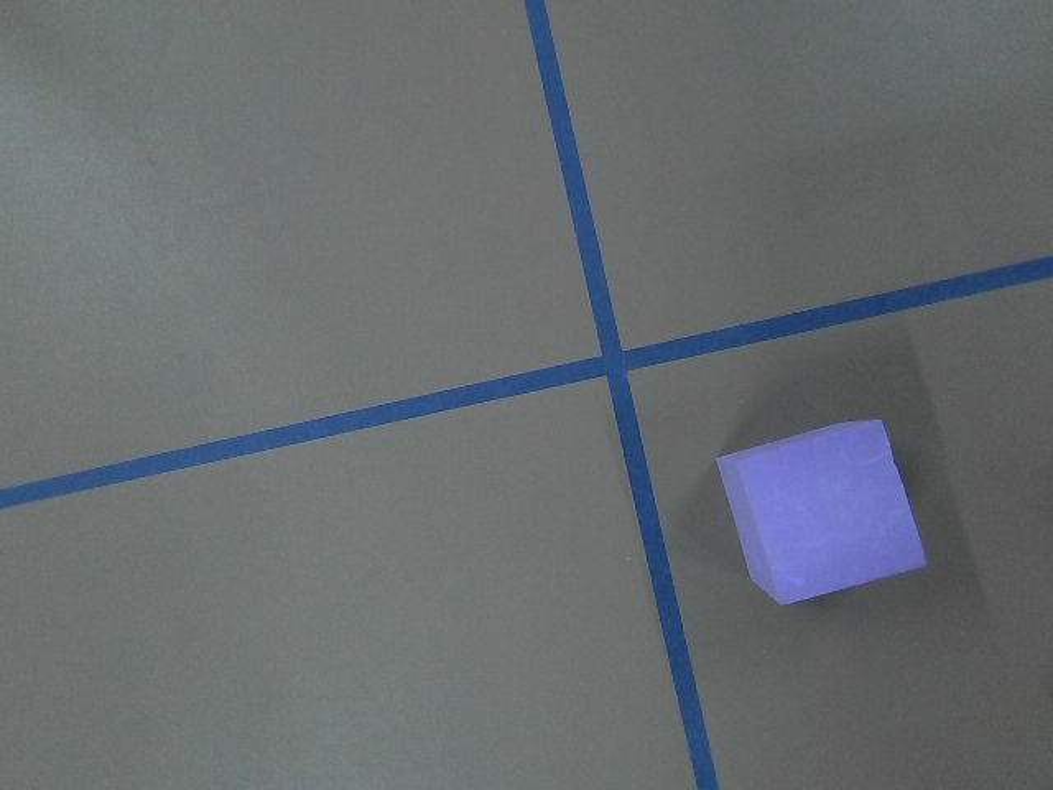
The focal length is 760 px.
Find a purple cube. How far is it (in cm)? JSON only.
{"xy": [820, 509], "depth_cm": 30.3}
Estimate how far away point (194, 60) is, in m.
0.398
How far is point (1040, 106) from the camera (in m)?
0.362
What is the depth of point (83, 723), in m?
0.390
